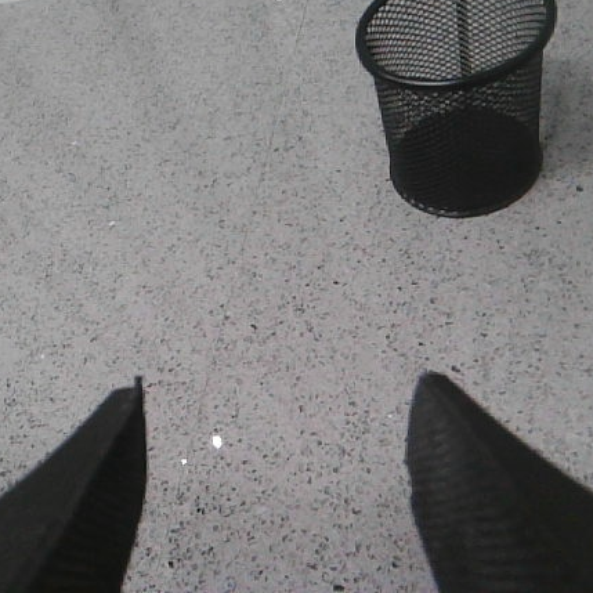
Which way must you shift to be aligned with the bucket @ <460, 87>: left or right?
Should be right.
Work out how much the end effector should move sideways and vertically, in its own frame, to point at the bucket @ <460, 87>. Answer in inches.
Shift 3.1 in to the right and 1.3 in up.
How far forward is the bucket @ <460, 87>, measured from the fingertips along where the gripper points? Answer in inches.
7.5 in in the pointing direction.
